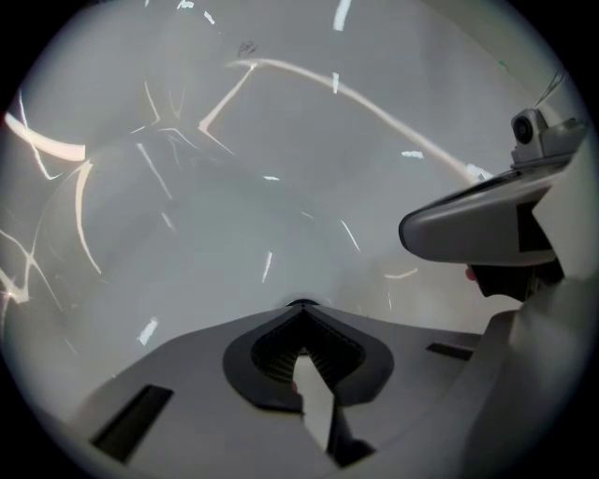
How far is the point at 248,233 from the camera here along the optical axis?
0.185 meters

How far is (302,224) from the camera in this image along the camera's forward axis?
19.4 cm

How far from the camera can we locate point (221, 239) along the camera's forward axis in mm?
173

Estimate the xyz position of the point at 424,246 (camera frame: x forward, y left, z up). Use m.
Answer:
(0.060, -0.065, -0.004)

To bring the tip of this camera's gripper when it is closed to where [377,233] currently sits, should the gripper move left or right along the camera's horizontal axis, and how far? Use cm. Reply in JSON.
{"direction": "right", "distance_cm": 10.4}

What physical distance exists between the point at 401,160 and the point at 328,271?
0.188 meters

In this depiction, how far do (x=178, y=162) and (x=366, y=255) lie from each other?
0.367 m

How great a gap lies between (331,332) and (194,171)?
0.963 feet

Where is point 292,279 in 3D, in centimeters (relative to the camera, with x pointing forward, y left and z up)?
(17.6, 1.0, -5.3)

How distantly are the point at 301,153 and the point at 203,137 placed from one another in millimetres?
209

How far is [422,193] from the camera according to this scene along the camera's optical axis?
15.7 centimetres

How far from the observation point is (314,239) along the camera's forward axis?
19.2 centimetres

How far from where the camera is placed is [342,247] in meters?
0.192

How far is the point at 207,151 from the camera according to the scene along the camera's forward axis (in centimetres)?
20.9

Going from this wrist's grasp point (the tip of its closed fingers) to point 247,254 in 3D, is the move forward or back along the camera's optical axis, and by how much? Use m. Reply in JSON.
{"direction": "forward", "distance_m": 0.067}

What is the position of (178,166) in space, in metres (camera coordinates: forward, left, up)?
(0.195, 0.225, 0.133)

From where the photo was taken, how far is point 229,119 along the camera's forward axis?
19.2 cm

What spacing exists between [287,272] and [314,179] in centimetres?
13.8

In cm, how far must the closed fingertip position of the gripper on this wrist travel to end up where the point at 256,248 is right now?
10.5

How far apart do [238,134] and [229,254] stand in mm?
205

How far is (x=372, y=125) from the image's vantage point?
0.505 feet

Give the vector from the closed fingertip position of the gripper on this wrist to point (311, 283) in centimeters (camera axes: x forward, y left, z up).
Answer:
(6.6, -0.6, -0.6)
